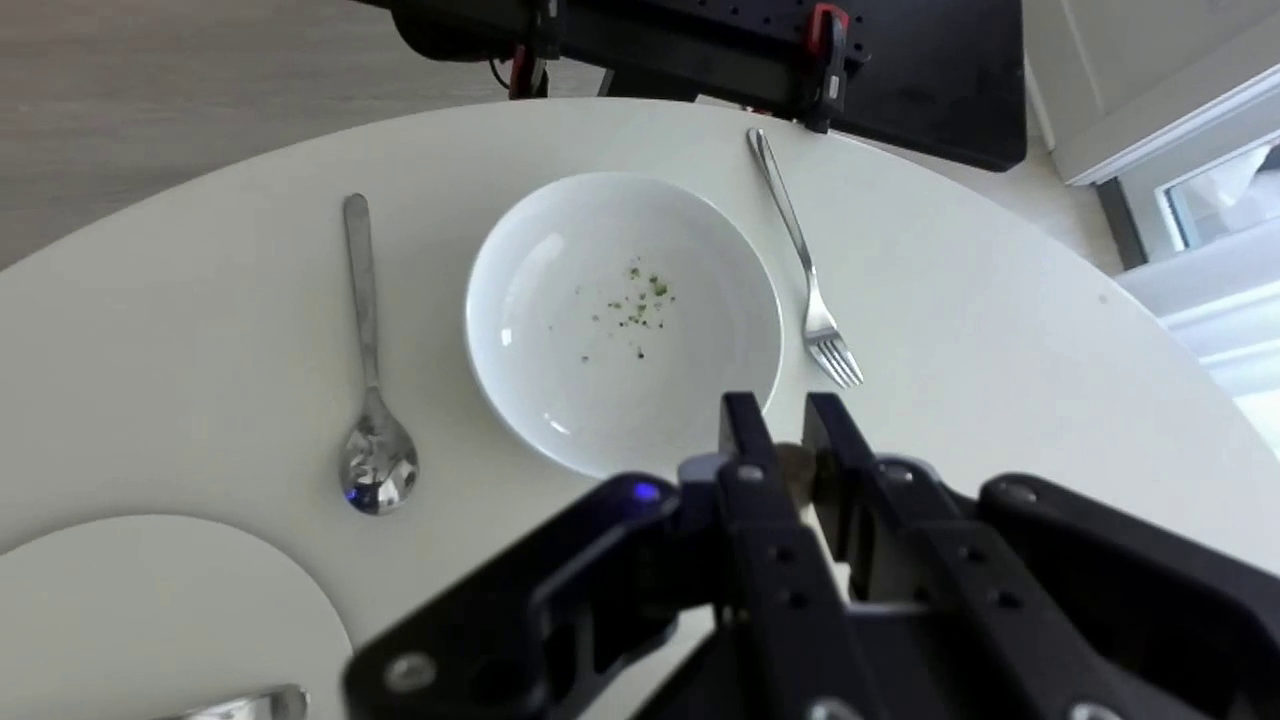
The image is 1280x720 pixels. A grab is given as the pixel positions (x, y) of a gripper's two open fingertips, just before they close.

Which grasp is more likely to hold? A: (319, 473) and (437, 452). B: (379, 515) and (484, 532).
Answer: A

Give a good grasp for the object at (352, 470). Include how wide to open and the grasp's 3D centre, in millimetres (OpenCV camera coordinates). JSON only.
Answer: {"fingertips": [[323, 448], [438, 465]], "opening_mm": 59, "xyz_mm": [-141, 52, 393]}

